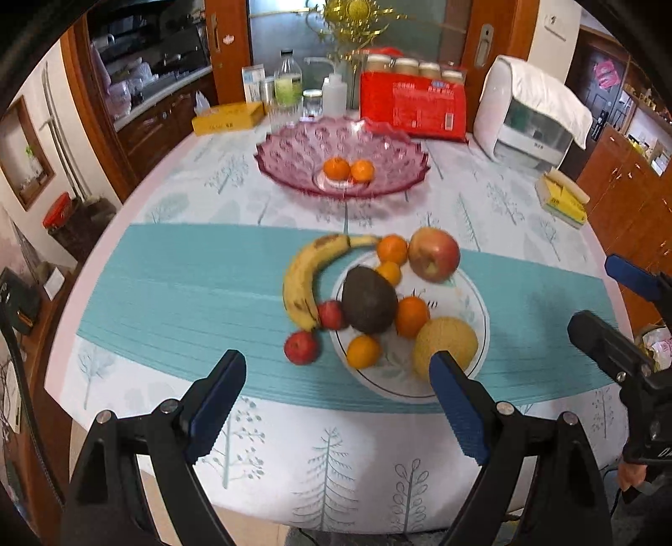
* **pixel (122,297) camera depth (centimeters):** 28.8
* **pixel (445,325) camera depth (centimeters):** 21.2
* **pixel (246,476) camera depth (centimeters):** 19.2
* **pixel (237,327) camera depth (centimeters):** 27.7
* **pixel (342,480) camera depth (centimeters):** 19.6
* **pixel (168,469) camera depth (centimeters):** 4.4
